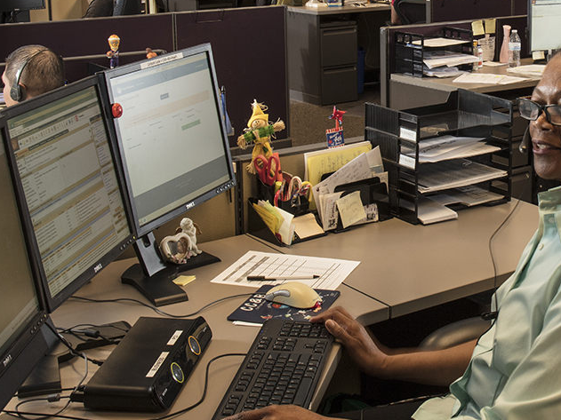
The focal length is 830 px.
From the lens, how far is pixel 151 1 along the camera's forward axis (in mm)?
6530

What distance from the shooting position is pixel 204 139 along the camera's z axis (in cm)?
201

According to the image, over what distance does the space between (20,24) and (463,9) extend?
2.89m

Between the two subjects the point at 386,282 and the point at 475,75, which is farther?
the point at 475,75

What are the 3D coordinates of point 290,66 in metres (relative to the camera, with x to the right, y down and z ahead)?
(0.08, -1.23, 7.08)

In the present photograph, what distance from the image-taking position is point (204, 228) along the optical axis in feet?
7.21

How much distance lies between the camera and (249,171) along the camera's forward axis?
2.22 meters

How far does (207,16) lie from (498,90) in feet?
6.20

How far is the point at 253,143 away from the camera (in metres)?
2.19

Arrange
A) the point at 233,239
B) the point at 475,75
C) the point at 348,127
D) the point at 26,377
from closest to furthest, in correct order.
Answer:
the point at 26,377, the point at 233,239, the point at 475,75, the point at 348,127

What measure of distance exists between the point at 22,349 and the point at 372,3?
6.36 meters

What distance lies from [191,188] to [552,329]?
3.26 ft

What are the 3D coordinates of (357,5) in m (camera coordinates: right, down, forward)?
(0.65, -1.71, 6.98)

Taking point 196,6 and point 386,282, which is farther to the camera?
point 196,6

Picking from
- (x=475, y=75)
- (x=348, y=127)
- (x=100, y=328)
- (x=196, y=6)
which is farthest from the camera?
(x=196, y=6)

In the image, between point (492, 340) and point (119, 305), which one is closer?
point (492, 340)

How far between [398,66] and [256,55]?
111 centimetres

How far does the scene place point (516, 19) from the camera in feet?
16.4

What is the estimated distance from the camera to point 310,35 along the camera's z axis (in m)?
6.69

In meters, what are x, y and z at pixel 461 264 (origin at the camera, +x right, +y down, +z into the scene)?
(0.44, 0.13, 1.99)

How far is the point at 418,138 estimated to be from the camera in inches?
88.0

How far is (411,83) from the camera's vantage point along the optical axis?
14.9 ft

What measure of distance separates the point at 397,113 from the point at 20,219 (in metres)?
1.27
